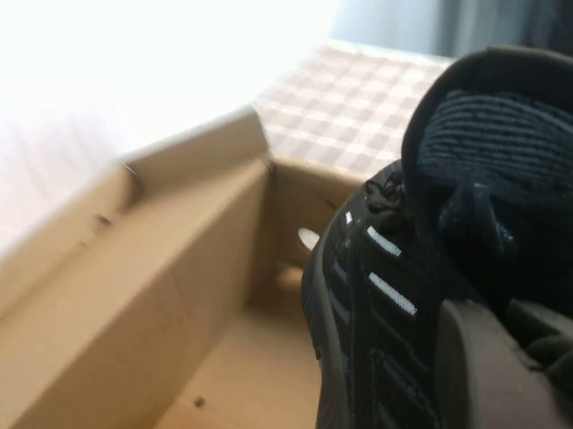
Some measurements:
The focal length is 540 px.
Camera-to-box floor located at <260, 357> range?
45.2 centimetres
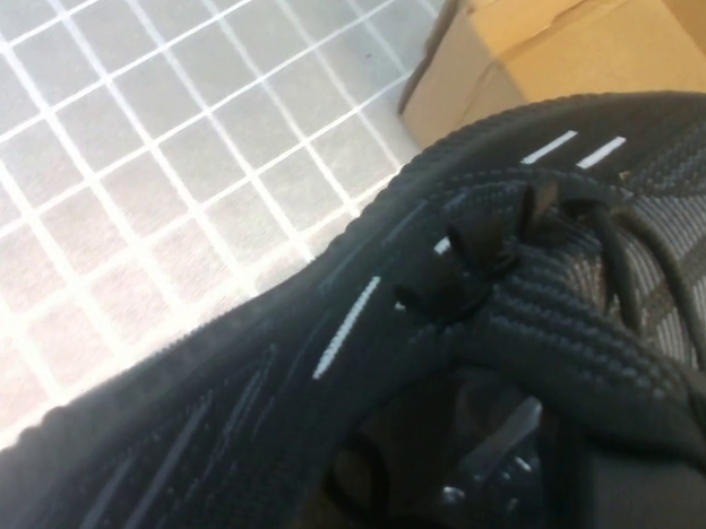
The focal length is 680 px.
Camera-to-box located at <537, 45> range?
44.5 centimetres
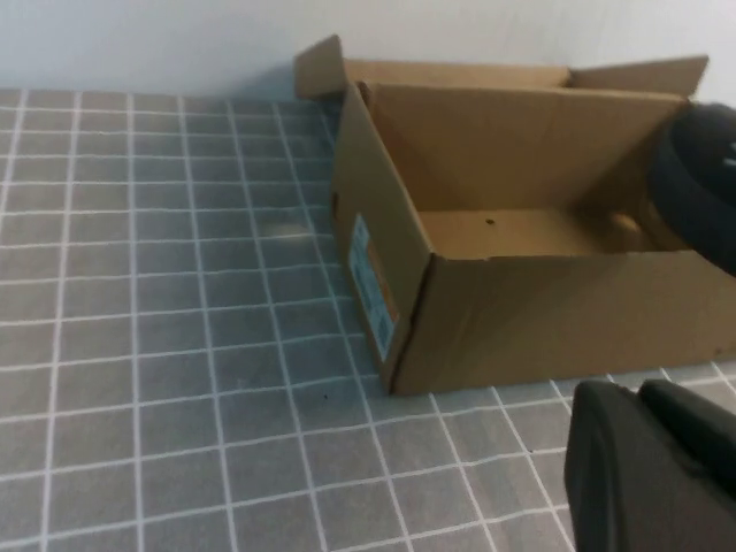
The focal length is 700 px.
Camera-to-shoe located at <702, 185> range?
34.5 centimetres
